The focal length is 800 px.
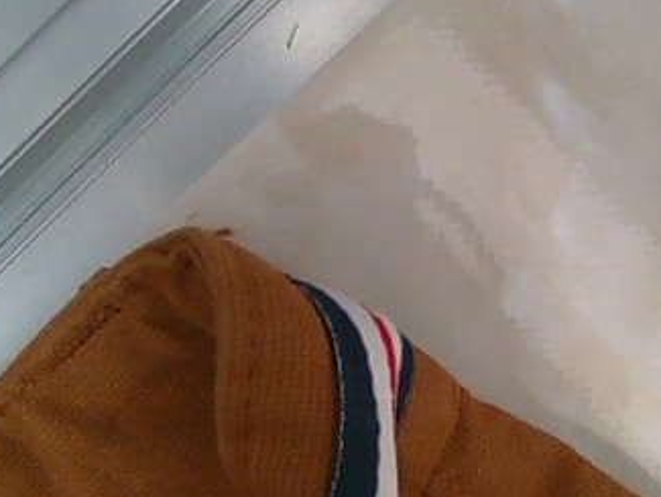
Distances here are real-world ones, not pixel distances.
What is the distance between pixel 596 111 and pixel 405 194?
0.085 ft

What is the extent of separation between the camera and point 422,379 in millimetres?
94

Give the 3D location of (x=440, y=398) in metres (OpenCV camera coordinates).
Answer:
(0.013, 0.018, 0.095)

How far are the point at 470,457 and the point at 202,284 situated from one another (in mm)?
38

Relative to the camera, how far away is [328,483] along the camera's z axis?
0.232 feet

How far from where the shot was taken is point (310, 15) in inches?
4.13

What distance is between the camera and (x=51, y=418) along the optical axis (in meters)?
0.10

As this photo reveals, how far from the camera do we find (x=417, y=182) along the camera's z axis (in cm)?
9.8

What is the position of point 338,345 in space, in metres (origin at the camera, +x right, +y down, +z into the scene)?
(0.001, 0.009, 0.077)

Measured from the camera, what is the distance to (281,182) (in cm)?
9.7

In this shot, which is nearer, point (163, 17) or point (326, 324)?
point (326, 324)

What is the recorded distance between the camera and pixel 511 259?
0.10 metres

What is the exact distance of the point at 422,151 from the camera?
0.320 ft

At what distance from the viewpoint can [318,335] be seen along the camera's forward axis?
0.255 feet

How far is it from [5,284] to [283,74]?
4.5cm

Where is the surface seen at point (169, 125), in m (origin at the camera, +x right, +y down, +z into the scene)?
(-0.021, -0.016, 0.106)

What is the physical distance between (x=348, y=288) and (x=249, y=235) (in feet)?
0.04

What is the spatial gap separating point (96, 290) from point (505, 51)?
0.06m
